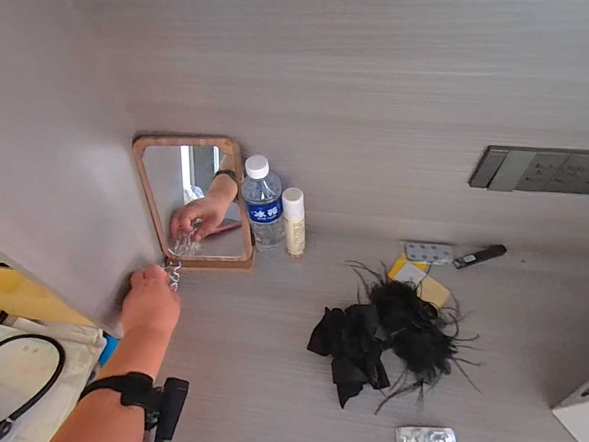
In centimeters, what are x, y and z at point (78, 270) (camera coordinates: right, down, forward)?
(-26.0, 5.9, 40.3)

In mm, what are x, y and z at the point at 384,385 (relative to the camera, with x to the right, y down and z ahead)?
(131, 240, 487)

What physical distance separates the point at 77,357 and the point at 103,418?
20.8 cm

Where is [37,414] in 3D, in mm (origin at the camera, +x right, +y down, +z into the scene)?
(-356, 269, 465)

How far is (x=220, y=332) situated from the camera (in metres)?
0.549

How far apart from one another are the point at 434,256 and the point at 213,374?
0.428 meters

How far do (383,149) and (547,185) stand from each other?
23.9 cm

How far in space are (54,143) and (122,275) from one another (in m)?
0.221

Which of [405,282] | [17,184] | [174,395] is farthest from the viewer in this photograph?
[405,282]

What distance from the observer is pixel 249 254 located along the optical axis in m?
0.591

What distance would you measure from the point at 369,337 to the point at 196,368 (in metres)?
0.268

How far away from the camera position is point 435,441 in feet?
1.471

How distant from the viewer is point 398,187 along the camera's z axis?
0.593 metres

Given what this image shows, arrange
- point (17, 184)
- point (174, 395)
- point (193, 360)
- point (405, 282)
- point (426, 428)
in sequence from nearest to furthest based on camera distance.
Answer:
point (17, 184), point (174, 395), point (426, 428), point (193, 360), point (405, 282)

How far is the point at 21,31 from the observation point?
31.2 cm

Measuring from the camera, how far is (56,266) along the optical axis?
0.372m

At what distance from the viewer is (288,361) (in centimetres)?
52.5

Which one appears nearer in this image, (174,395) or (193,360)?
(174,395)

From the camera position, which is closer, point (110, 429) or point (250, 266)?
point (110, 429)

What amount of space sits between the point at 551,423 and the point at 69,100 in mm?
726

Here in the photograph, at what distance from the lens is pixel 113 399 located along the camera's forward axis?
350mm

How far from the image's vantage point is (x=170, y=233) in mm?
653

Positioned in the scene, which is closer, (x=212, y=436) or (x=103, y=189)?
(x=103, y=189)
